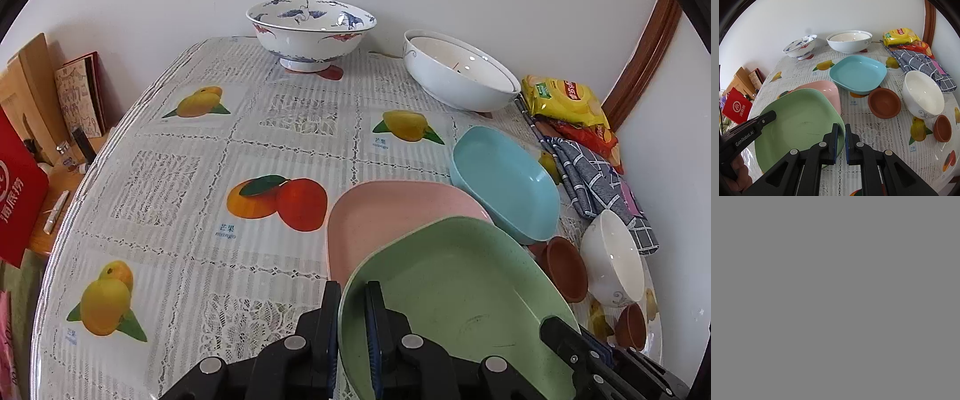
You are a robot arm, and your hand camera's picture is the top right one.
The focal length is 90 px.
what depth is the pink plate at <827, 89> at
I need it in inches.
Around 8.4 inches.

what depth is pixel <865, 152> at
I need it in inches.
Around 2.6 inches.

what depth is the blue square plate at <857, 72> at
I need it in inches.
Around 10.4 inches.

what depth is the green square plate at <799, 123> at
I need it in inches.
Around 5.9 inches.

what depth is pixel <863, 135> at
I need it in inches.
Around 6.8 inches.

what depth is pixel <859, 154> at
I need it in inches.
Around 2.7 inches.

